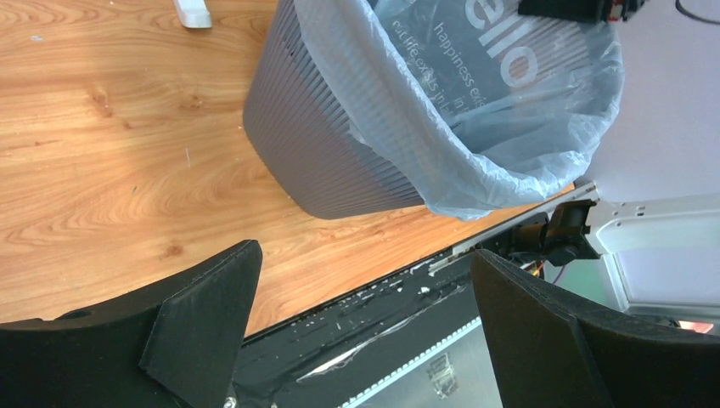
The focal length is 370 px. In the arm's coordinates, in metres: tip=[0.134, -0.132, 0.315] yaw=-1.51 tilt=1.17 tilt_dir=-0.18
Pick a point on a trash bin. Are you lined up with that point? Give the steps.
Trash bin: at (326, 148)
Going straight down, the gripper lands at: (233, 278)
Error right in the picture ≈ 0.034 m
Error up in the picture ≈ 0.100 m
Picture right, in the arm's axes = (cos(yaw), sin(yaw)) = (cos(-1.51), sin(-1.51)) = (0.061, -0.998)
Picture up, in the arm's axes = (-sin(yaw), cos(yaw)) = (0.998, 0.061)
Move = error right × picture right + error up × picture up = 0.034 × (0.061, -0.998) + 0.100 × (0.998, 0.061) = (0.102, -0.028) m
New position = tip + move = (0.134, -0.132) + (0.102, -0.028) = (0.236, -0.160) m
Length of the move = √(0.102² + (-0.028)²) = 0.106 m
Lined up (within 0.02 m)? 0.106 ≥ 0.02, so no
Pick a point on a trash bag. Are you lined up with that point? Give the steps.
Trash bag: at (475, 88)
Going straight down, the gripper lands at: (233, 278)
Error right in the picture ≈ 0.184 m
Error up in the picture ≈ 0.189 m
Picture right, in the arm's axes = (cos(yaw), sin(yaw)) = (cos(-1.51), sin(-1.51)) = (0.061, -0.998)
Picture up, in the arm's axes = (-sin(yaw), cos(yaw)) = (0.998, 0.061)
Move = error right × picture right + error up × picture up = 0.184 × (0.061, -0.998) + 0.189 × (0.998, 0.061) = (0.200, -0.172) m
New position = tip + move = (0.134, -0.132) + (0.200, -0.172) = (0.334, -0.304) m
Length of the move = √(0.200² + (-0.172)²) = 0.264 m
Lined up (within 0.02 m)? 0.264 ≥ 0.02, so no
